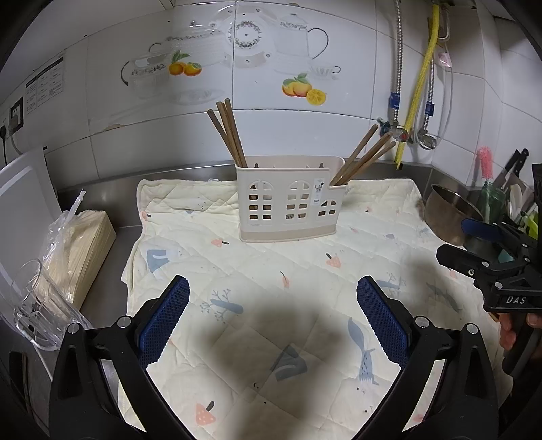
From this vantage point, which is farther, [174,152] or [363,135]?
[363,135]

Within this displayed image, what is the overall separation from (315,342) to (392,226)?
1.118ft

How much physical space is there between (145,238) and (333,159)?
15.34 inches

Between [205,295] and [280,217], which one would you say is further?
[280,217]

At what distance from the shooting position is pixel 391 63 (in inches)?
13.96

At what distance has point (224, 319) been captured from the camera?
0.24m

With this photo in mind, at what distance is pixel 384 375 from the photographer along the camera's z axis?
0.17 metres

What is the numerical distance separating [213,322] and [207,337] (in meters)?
0.02

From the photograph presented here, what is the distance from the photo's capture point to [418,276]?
1.002ft

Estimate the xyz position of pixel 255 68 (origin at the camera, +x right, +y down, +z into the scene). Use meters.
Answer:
(-0.034, -0.291, 0.328)

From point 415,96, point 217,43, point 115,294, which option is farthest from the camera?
point 415,96

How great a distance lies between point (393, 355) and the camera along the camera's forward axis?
6.3 centimetres

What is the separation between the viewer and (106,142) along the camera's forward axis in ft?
1.05

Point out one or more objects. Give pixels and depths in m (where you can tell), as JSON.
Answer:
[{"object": "clear glass mug", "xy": [37, 305]}, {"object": "steel bench", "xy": [112, 291], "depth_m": 0.259}]

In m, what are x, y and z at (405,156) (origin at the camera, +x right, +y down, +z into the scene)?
(0.401, -0.188, 0.522)

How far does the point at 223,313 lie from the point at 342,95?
1.579 feet

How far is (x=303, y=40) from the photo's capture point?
30.7cm

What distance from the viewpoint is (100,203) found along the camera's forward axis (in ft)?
1.17
